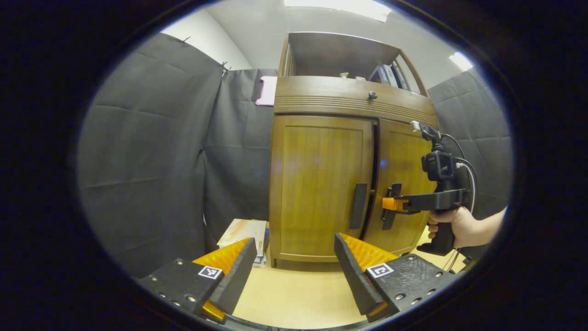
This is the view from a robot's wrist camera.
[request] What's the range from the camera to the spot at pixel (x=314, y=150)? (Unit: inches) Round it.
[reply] 15in
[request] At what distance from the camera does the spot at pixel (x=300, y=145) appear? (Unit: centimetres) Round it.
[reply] 39cm
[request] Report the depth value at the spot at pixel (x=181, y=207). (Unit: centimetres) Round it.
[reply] 64cm
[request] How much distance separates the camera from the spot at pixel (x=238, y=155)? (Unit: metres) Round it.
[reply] 0.94m
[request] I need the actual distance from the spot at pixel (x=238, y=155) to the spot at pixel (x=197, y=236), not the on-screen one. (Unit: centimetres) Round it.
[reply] 69cm
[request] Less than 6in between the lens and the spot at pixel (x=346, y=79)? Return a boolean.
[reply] false
